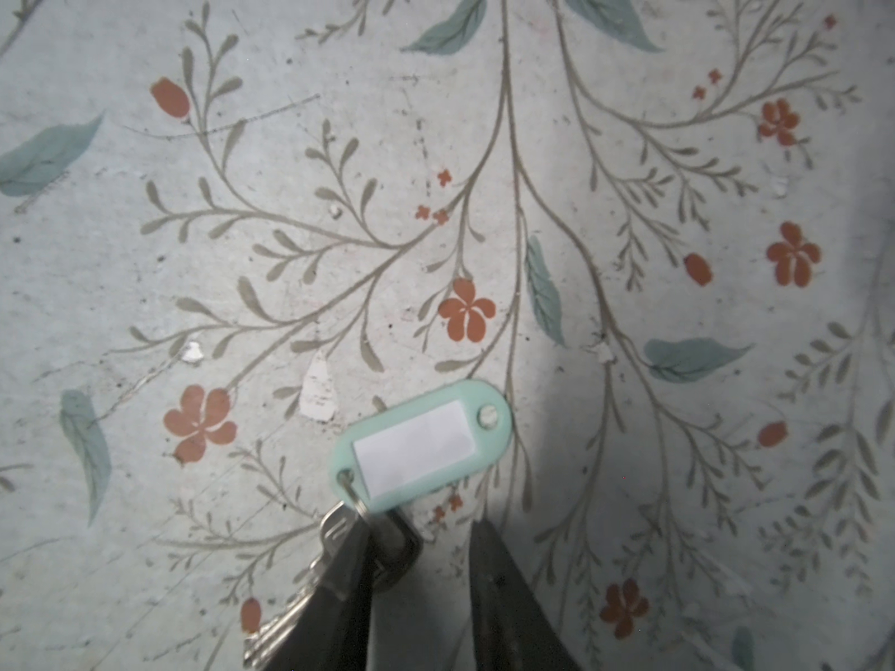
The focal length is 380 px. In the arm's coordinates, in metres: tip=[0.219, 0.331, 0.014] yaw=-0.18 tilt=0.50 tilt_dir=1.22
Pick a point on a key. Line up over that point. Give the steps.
Key: pixel (332, 532)
Where the gripper would land: (416, 529)
Offset right in the image ≈ -0.022 m
Offset up in the image ≈ 0.000 m
Image right, in the arm's axes = (cos(yaw), sin(yaw)) = (cos(-0.18), sin(-0.18)) = (0.984, -0.179)
Image up, in the arm's axes = (-sin(yaw), cos(yaw)) = (0.179, 0.984)
Move = offset right × image right + offset up × image up = -0.022 × (0.984, -0.179) + 0.000 × (0.179, 0.984) = (-0.022, 0.004) m
New position = tip + move = (0.219, 0.331) + (-0.022, 0.004) = (0.197, 0.335) m
Length of the move = √((-0.022)² + 0.004²) = 0.022 m
Lined up to begin with (within 0.02 m)? 0.022 ≥ 0.02, so no
